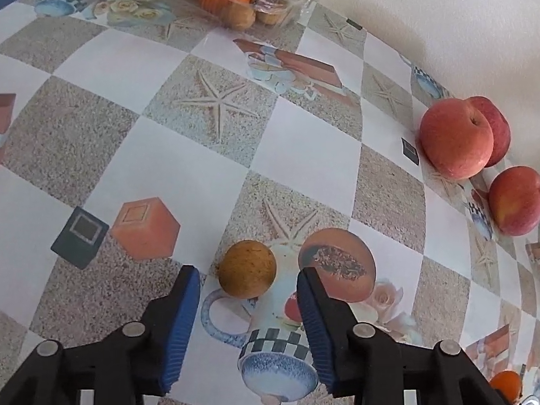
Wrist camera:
The estimated width of the small brown round fruit at (247, 268) is 2.3 centimetres.
